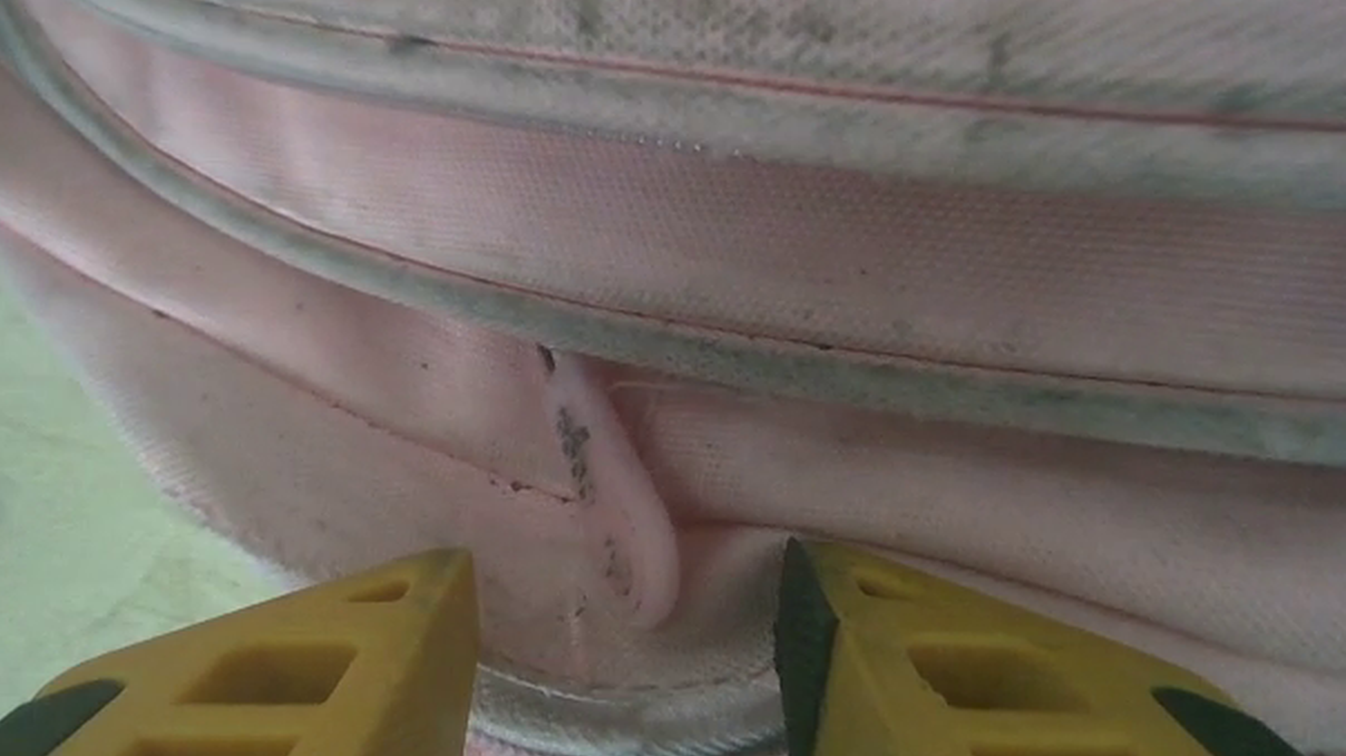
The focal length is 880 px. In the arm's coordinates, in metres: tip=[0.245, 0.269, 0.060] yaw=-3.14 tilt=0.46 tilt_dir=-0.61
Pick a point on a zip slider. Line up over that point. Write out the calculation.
Zip slider: pixel (629, 531)
Spot straight below the gripper: (655, 556)
Error right in the image: about -0.004 m
Error up in the image: about 0.002 m
Image right, in the arm's axes = (cos(yaw), sin(yaw)) = (cos(-3.14), sin(-3.14)) = (-1.000, -0.002)
Image up, in the arm's axes = (-sin(yaw), cos(yaw)) = (0.002, -1.000)
Move = error right * image right + error up * image up = -0.004 * (-1.000, -0.002) + 0.002 * (0.002, -1.000) = (0.004, -0.002) m
New position = tip + move = (0.245, 0.269) + (0.004, -0.002) = (0.249, 0.267) m
Length of the move = sqrt(0.004^2 + (-0.002)^2) = 0.004 m
Lined up already (within 0.02 m)? 0.004 < 0.02, so yes
